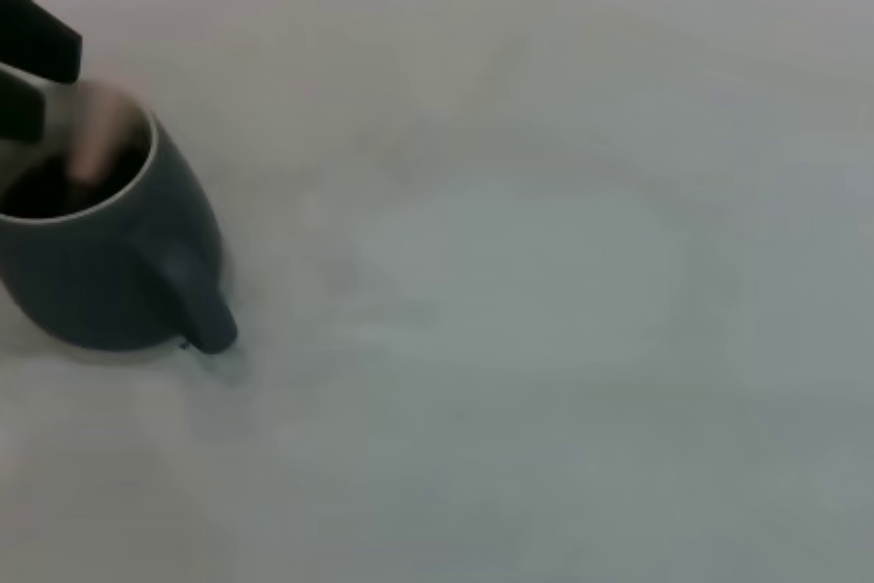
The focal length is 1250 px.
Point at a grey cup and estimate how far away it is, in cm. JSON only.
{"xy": [116, 275], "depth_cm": 53.9}
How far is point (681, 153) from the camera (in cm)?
65.5
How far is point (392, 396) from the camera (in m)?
0.576
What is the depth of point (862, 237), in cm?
63.0
